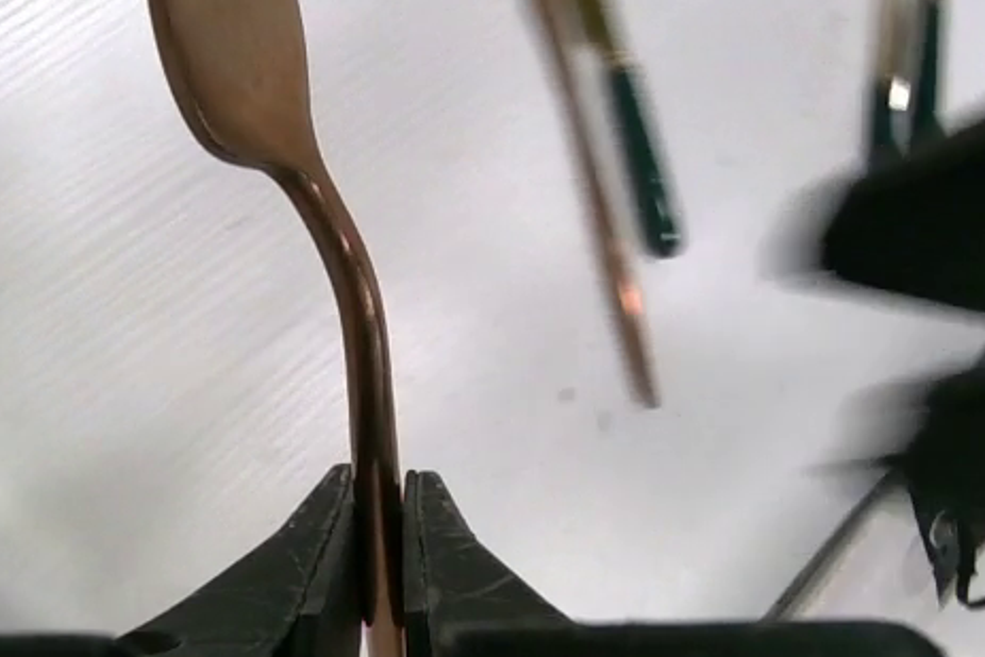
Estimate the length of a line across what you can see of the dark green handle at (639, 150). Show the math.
True size: about 7.9 cm
Endpoints: (619, 66), (666, 256)
Size in the image = sqrt((666 - 619)^2 + (256 - 66)^2) = 196 px
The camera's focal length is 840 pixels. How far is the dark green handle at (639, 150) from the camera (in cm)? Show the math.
Depth = focal length * true size / size in the image = 840 * 7.9 / 196 = 33.9 cm
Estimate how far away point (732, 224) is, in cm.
37.9
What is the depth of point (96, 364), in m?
0.25
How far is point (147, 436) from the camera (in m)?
0.26
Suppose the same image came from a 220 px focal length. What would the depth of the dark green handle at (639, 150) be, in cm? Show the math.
Depth = focal length * true size / size in the image = 220 * 7.9 / 196 = 8.9 cm
